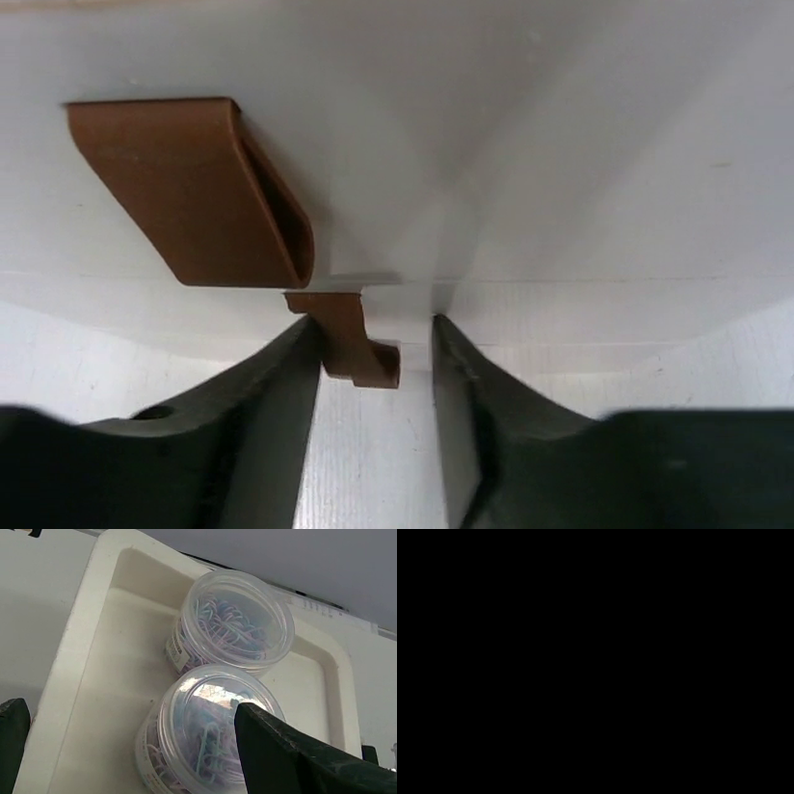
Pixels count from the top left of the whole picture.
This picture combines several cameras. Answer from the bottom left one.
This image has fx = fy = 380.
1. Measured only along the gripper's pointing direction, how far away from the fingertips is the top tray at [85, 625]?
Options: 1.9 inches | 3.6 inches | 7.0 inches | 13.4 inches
1.9 inches
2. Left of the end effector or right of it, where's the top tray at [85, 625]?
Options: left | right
left
